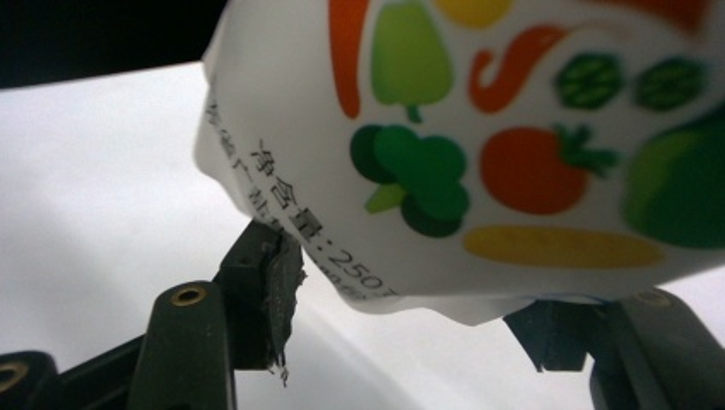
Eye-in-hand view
From where this photo was taken, how far away is point (139, 117) (mm)? No need to be exact. Just the number.
263
What's the front-to-back distance from point (477, 332) to point (67, 154), relative to the camera (mm)? No need to be exact. Just the number.
61
Which one is more in the foreground, point (175, 130) or point (221, 234)?
point (221, 234)
At what distance from the camera does point (259, 386) appear (mm)? No need to be exact. Just the number.
131
Is distance camera to point (512, 351) smaller than 250 millimetres? Answer yes or no.
Yes.
Straight-line distance, point (259, 386) to point (221, 234) (mm)? No need to be exact. Just the number.
80
